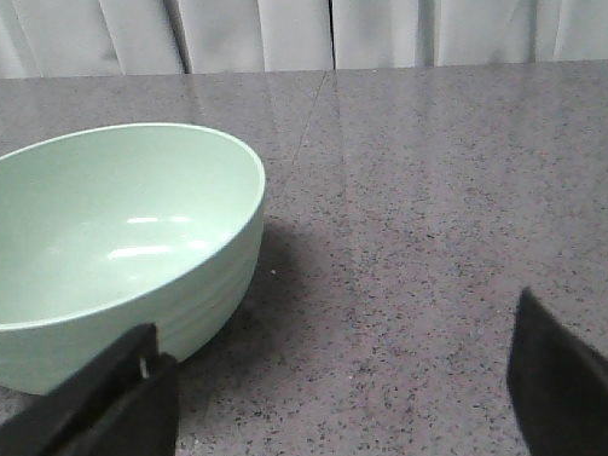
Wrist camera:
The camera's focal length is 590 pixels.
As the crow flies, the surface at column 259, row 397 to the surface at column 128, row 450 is 10 in.
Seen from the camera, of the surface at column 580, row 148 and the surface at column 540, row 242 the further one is the surface at column 580, row 148.
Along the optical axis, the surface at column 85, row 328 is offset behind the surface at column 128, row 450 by 6 in.
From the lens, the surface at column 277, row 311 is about 15 in away.
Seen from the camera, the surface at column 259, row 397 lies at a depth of 13 in.
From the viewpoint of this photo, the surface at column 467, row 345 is 14 in away.
